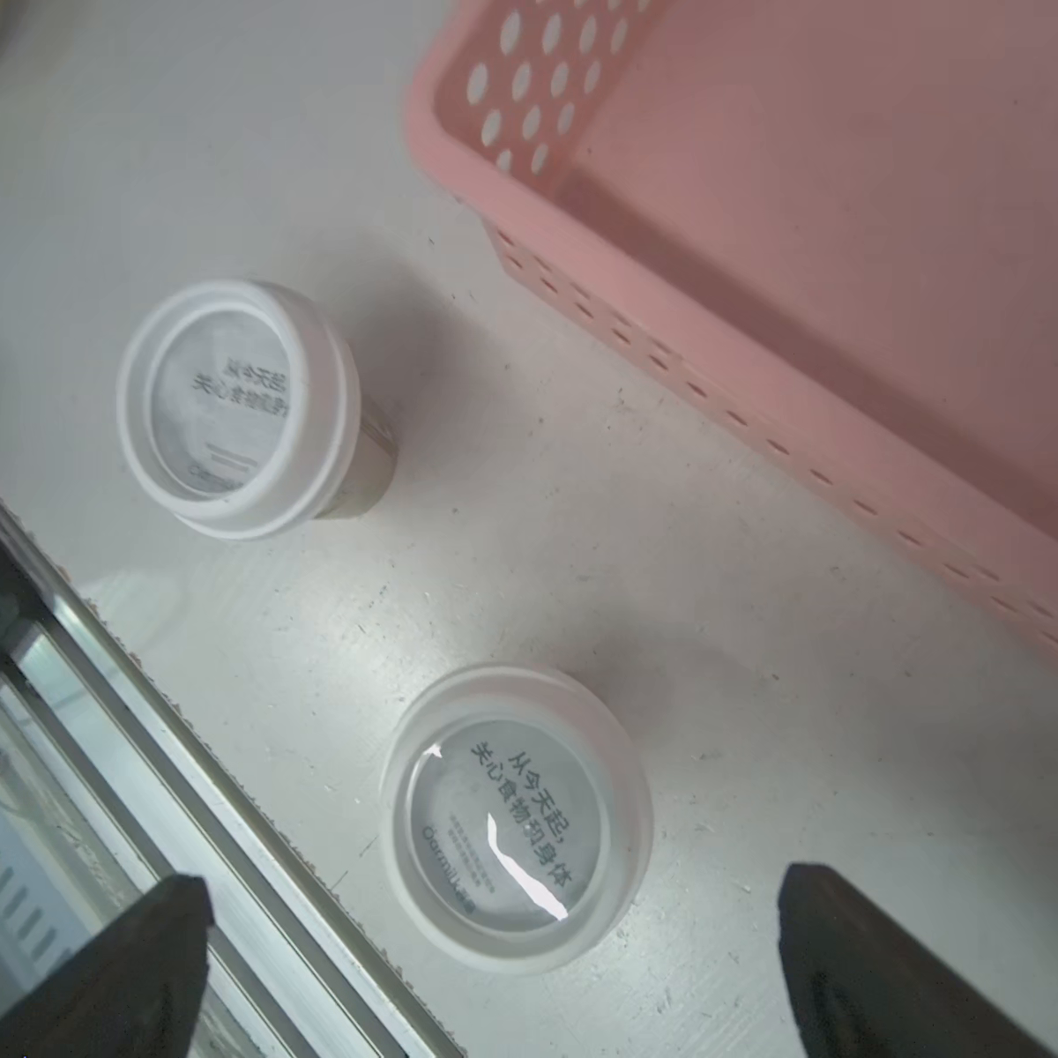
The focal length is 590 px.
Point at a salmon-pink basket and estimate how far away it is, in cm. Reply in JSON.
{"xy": [903, 222], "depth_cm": 19.5}
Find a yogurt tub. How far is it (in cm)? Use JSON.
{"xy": [257, 443], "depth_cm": 16.2}
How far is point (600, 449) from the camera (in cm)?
21.4
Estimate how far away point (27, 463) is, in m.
0.268
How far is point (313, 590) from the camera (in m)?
0.237
